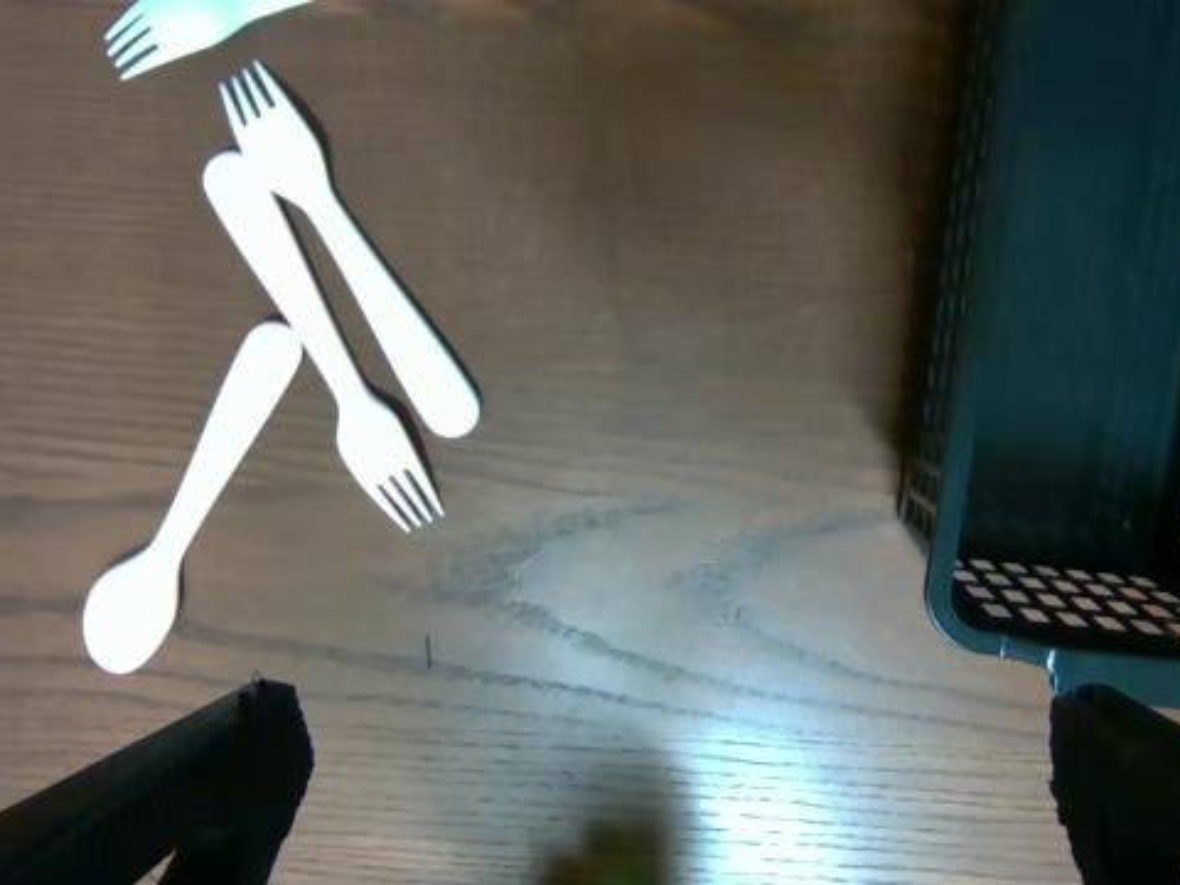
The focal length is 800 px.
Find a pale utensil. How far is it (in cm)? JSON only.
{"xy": [276, 138], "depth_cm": 30.2}
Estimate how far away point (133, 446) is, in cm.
31.6
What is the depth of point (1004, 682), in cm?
32.3
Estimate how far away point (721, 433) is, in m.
0.314
